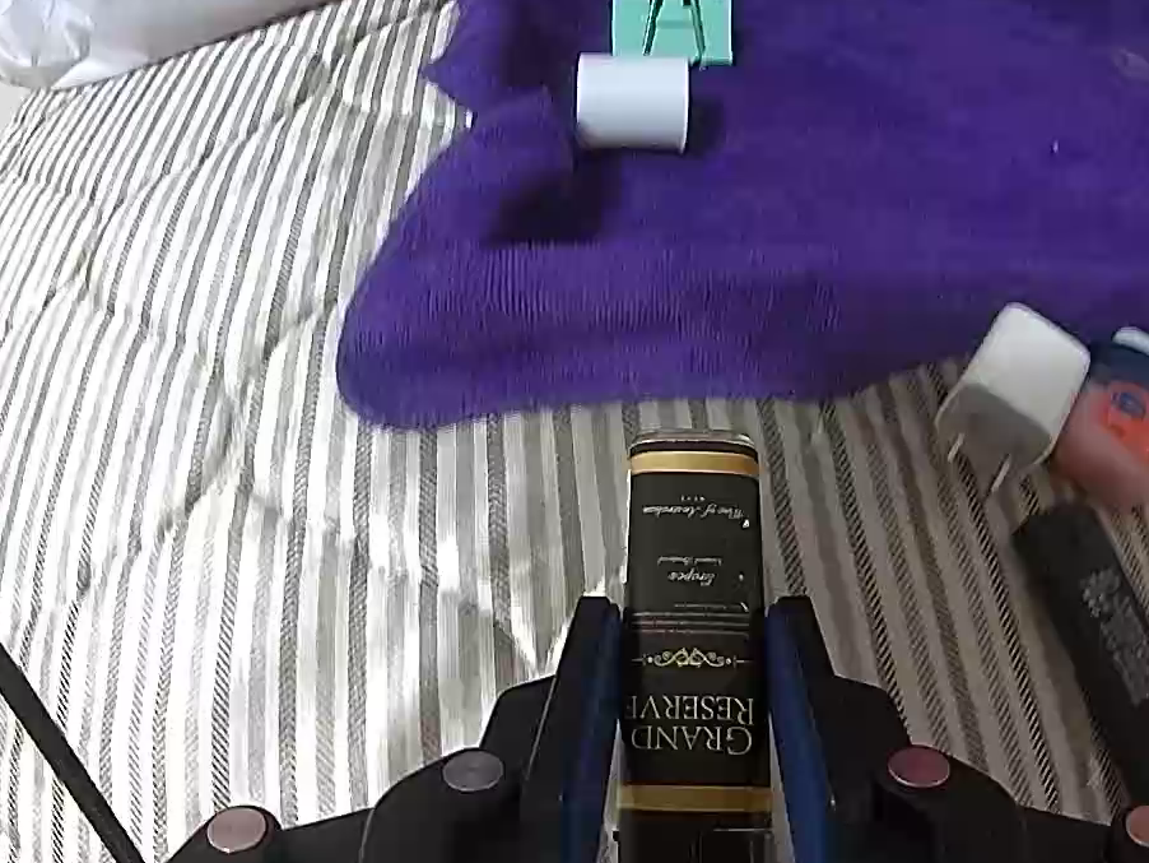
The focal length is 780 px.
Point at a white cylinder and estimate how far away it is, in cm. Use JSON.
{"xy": [628, 102], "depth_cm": 20.3}
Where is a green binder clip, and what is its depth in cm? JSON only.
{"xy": [692, 27], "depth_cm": 24.3}
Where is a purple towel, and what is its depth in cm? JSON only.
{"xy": [926, 143], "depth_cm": 24.1}
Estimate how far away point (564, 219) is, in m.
0.190
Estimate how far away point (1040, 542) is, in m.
0.165
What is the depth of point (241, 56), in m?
0.257
